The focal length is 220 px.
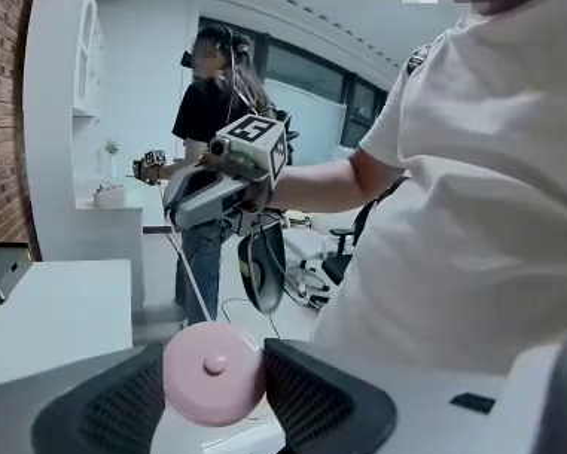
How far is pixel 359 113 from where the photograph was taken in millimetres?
3824

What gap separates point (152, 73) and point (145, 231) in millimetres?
1712

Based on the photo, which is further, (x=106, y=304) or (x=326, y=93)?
(x=326, y=93)

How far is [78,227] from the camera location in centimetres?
83.6

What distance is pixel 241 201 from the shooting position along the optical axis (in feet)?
0.954

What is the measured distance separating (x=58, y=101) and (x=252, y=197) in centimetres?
109.9

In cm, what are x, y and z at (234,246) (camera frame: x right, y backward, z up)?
(-54.5, -250.4, -22.1)

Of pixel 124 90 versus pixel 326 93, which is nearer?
pixel 124 90

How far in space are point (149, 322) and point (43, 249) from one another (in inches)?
31.31

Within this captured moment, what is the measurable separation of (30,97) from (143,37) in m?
1.590

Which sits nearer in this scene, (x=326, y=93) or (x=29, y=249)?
(x=29, y=249)

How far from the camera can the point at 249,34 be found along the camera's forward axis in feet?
7.723

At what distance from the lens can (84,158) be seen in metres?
1.194

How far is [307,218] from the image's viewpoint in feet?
8.360

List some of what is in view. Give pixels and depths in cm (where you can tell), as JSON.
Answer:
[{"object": "thin tape", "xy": [195, 277]}, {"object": "pink case", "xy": [212, 378], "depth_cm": 9.3}]

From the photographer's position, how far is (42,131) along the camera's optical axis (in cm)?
58.8

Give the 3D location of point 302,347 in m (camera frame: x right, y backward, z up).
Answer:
(0.012, -0.105, -0.058)

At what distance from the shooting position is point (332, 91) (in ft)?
11.136
